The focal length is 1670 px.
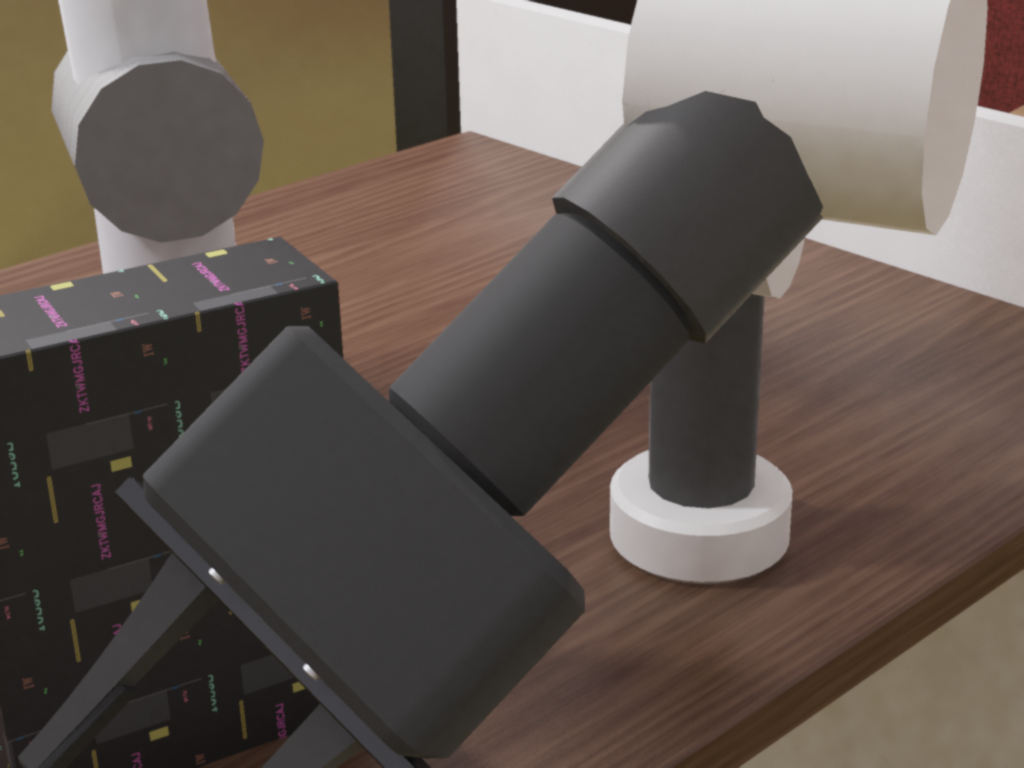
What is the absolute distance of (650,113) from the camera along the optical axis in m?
0.424

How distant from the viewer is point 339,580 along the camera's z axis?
39.8 cm

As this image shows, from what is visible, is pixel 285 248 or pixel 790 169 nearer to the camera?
pixel 790 169

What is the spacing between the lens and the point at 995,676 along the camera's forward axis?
1.265 metres

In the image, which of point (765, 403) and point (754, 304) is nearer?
point (754, 304)

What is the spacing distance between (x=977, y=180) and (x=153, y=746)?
2.304 ft

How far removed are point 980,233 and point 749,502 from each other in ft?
1.315

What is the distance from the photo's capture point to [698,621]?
0.812 metres

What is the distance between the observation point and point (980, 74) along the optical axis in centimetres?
45.4

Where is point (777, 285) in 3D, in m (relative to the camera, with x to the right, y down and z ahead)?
(0.125, -0.046, 0.784)

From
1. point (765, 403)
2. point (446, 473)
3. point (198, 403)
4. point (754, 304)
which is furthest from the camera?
point (765, 403)

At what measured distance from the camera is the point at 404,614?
39.4 cm

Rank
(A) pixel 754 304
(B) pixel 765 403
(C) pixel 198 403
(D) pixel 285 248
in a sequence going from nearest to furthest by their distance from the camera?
1. (C) pixel 198 403
2. (D) pixel 285 248
3. (A) pixel 754 304
4. (B) pixel 765 403

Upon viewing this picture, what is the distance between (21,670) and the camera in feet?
2.156

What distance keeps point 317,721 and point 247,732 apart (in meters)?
0.330

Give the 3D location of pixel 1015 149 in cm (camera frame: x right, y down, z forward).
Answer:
(33.5, -15.6, 110.7)

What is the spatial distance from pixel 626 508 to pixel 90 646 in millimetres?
292

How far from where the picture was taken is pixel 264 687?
0.721 metres

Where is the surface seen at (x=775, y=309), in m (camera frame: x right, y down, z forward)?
(0.181, -0.051, 1.146)

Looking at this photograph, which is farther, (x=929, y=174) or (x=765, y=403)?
(x=765, y=403)

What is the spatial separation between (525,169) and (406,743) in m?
1.066

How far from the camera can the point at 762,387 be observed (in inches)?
40.91

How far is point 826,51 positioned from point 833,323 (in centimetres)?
73.5
